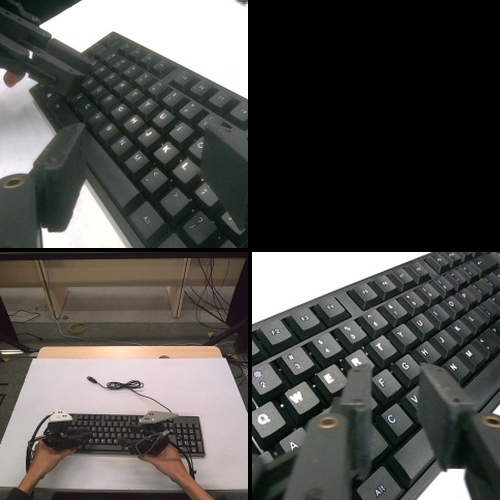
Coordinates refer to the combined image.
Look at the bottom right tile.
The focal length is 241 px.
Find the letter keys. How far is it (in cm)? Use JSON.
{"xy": [385, 353], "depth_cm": 14.6}
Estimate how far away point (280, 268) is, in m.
0.190
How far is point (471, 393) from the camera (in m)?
0.151
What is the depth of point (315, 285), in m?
0.190
